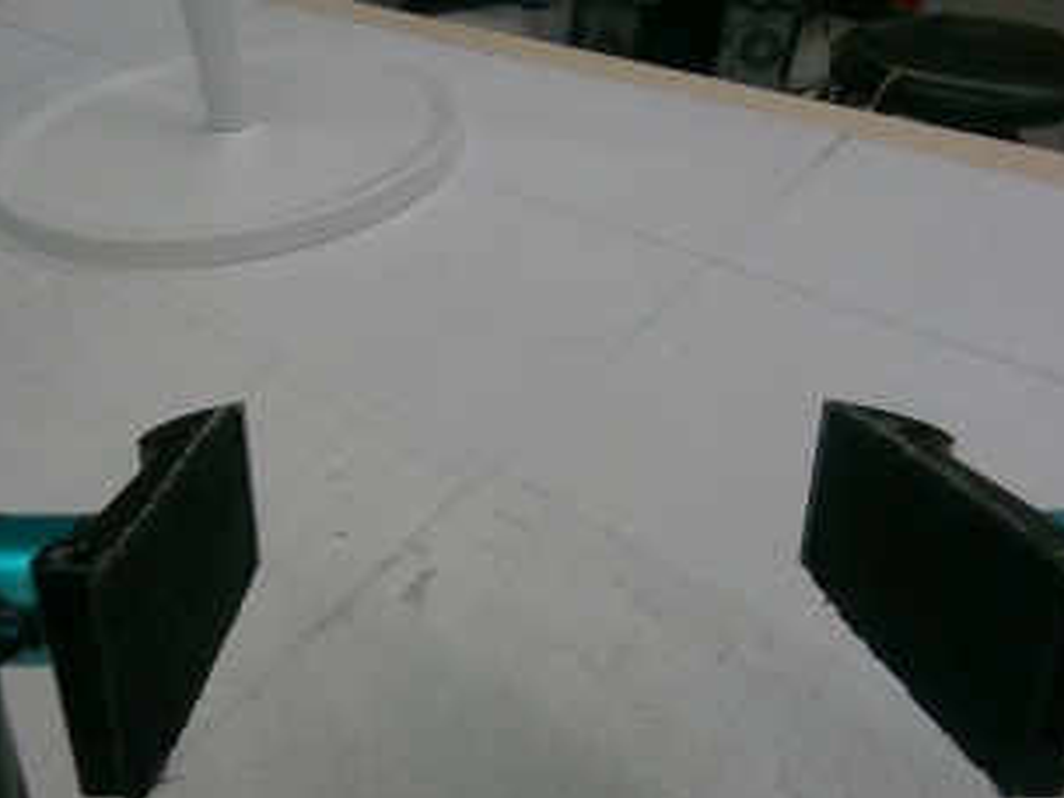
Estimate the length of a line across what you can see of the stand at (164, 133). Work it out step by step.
Real size ≈ 21.2 cm
Edges: (5, 133), (460, 133)
Apparent size = 460 − 5 = 455 px
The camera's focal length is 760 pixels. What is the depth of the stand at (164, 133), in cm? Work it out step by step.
Distance = focal length × real size ÷ apparent size = 760 × 21.2 ÷ 455 = 35.4 cm
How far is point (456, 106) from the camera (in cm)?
34.8
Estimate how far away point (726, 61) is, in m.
1.55
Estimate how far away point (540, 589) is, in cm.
16.8
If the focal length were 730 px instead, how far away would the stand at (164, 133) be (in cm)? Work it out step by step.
Distance = focal length × real size ÷ apparent size = 730 × 21.2 ÷ 455 = 34.0 cm
